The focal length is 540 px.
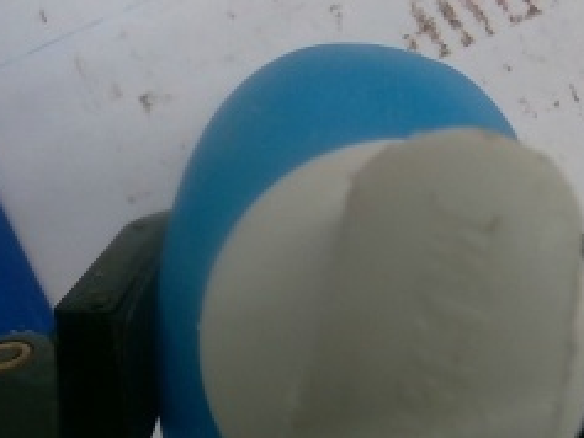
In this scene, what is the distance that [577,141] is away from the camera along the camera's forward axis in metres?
0.23

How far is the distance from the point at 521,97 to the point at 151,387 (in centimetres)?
21.1

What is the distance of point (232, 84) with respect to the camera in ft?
0.76

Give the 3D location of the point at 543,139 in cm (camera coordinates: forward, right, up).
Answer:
(23.3, 11.0, 3.5)

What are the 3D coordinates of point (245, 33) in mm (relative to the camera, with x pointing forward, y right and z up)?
(230, -20, 80)

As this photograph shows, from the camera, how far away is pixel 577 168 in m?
0.23

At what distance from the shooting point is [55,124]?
22.9 cm

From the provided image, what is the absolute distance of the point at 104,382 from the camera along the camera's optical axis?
0.232 feet

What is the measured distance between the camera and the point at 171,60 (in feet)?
0.75

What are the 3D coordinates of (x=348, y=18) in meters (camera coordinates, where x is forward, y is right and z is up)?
(0.231, 0.025, 0.087)

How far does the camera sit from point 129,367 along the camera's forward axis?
0.235 ft

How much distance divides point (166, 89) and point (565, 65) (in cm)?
17.5

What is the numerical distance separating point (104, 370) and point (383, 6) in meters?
0.21

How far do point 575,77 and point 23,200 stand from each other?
0.25 meters

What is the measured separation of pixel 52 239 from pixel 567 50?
239 mm

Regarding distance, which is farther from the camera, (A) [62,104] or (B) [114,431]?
(A) [62,104]

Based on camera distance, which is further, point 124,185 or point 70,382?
point 124,185

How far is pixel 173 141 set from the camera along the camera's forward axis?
0.23 metres

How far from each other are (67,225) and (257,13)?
0.12m

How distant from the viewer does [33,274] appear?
226 mm
